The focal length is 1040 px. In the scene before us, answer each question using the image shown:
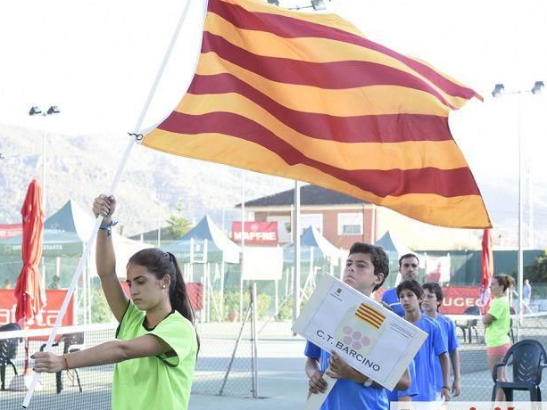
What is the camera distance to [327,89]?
761cm

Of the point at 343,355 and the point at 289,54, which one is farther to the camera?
the point at 289,54

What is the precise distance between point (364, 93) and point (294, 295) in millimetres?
22545

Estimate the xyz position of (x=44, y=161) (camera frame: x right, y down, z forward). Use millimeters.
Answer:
(-8454, -1595, 38491)

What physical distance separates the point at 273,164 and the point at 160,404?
2674 millimetres

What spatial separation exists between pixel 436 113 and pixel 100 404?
934cm

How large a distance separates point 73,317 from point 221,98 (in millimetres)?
13370

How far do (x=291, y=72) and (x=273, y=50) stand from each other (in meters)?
0.21

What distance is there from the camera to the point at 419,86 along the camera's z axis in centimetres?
744

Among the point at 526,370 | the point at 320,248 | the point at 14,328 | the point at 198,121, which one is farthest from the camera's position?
the point at 320,248

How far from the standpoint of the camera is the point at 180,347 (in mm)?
5034

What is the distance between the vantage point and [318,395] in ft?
17.8

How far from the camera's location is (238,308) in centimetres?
4210

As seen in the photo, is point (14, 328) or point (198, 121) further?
point (14, 328)

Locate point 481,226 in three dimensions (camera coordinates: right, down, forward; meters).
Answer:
(1.44, 0.15, 7.23)

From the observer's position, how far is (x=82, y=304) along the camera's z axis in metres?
35.3

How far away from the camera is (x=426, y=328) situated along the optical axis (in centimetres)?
902

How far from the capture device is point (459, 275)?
59.9 metres

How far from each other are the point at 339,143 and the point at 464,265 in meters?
53.5

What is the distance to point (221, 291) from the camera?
39.0 meters

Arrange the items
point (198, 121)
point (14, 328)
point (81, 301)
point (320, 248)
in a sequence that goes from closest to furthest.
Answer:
point (198, 121) → point (14, 328) → point (81, 301) → point (320, 248)

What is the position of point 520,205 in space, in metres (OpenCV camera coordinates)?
(9.13, 0.02, 38.57)

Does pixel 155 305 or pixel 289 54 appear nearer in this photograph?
pixel 155 305
